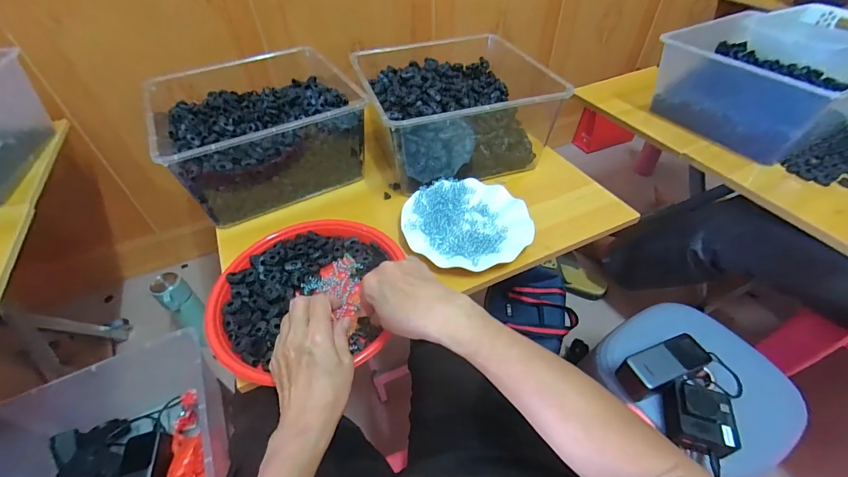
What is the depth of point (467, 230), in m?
0.541
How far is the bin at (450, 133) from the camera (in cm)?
65.5
